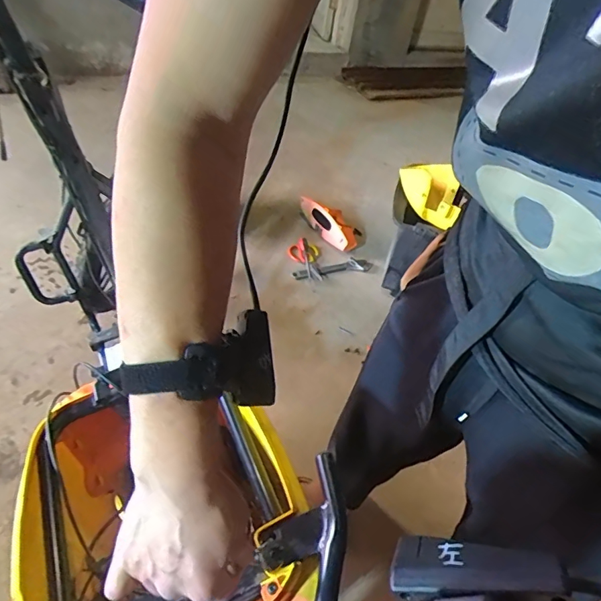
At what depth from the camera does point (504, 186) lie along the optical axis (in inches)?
8.45

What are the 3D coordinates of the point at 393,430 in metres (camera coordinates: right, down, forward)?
(0.123, 0.172, 0.602)

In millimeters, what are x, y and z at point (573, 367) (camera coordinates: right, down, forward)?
(190, 47, 318)

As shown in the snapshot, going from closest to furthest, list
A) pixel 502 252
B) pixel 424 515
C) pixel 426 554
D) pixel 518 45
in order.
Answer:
pixel 518 45, pixel 426 554, pixel 502 252, pixel 424 515

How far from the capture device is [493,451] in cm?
42.2

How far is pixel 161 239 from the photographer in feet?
0.86

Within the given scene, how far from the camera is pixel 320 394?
1222mm

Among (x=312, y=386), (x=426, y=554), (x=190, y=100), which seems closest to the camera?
(x=426, y=554)

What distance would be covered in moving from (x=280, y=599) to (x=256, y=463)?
0.13 meters

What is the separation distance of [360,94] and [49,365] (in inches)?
80.69

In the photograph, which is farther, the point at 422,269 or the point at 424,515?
the point at 424,515

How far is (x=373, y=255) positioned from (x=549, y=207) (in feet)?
4.87

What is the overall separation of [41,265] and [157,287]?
1116mm

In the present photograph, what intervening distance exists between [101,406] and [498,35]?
0.52 m

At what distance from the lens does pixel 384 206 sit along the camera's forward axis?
6.364 feet

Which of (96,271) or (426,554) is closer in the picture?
(426,554)

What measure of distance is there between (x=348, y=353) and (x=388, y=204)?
869 mm

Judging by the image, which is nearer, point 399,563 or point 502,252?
point 399,563

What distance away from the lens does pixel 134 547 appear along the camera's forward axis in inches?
12.82

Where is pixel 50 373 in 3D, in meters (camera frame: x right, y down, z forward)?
(-0.588, 0.171, 1.072)

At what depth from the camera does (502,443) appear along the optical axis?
0.41 m

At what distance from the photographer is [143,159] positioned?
0.25 meters

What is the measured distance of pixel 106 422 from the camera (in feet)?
1.97
